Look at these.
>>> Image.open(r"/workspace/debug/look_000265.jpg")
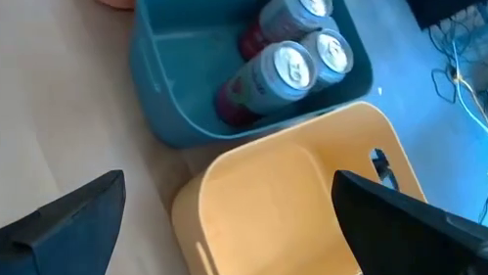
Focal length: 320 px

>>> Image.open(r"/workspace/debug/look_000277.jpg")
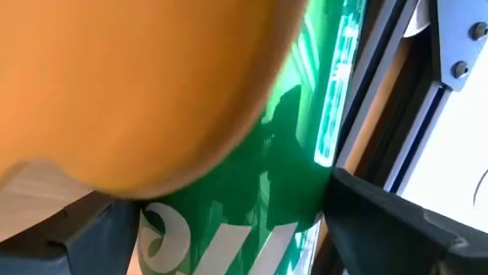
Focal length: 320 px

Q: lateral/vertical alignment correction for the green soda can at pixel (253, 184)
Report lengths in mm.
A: Right: 2 millimetres, up: 16 millimetres.
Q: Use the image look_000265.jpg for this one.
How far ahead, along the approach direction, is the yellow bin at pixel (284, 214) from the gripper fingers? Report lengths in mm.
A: ~260 millimetres.
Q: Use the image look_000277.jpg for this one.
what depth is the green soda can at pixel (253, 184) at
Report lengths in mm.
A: ~81 millimetres.
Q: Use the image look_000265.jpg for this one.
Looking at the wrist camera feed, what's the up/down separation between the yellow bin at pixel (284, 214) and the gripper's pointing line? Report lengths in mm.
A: Down: 190 millimetres.
